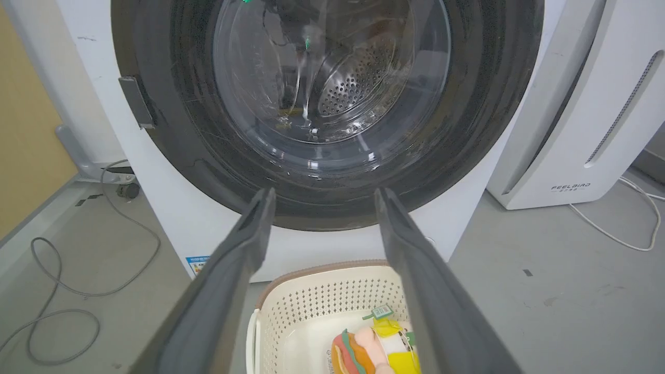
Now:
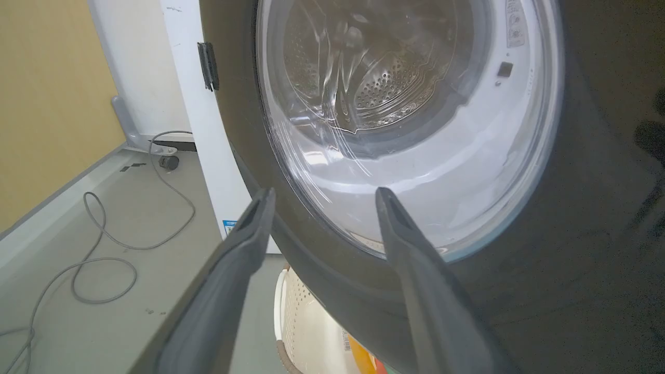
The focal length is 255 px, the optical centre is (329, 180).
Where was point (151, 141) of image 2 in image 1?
[105, 169]
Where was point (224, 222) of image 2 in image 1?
[188, 259]
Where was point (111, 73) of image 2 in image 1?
[52, 101]
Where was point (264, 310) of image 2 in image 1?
[242, 349]
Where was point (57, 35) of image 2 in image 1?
out of view
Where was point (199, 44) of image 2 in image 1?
[120, 80]
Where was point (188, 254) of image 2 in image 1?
[155, 295]
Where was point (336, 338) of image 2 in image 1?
[322, 368]
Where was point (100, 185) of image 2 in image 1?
[53, 224]
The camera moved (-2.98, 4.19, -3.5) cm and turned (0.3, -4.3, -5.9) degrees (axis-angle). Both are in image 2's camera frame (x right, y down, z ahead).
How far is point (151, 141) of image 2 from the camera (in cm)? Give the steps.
In image 1: (105, 169)
Lens distortion: too large to triangulate
Estimated depth ~ 101.5 cm
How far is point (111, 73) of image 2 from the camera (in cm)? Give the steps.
In image 1: (52, 101)
Lens distortion: too large to triangulate
Estimated depth ~ 86.2 cm
